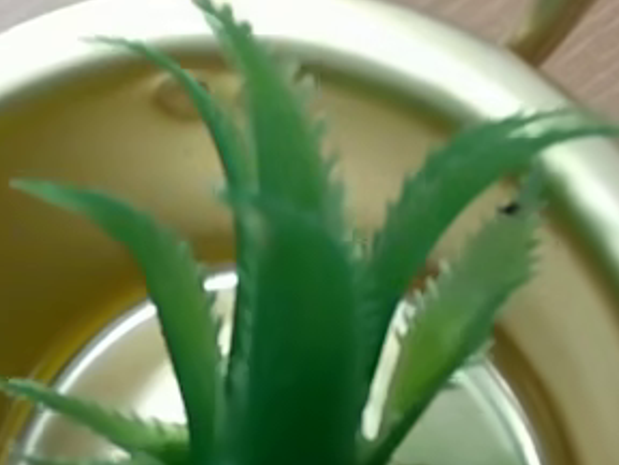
Seen from the camera, the point at (574, 149) lies at a depth of 106 millimetres.
In the comparison between the point at (119, 143) and the point at (415, 130), the closer to the camera is the point at (415, 130).
The distance between the lens and the point at (149, 351) is 187 millimetres.
Of the point at (516, 95) and the point at (95, 369), the shallower in depth is the point at (516, 95).
The range from the camera to the point at (299, 46) is 127 millimetres.
The point at (95, 369) and the point at (119, 143) are 60 millimetres apart.
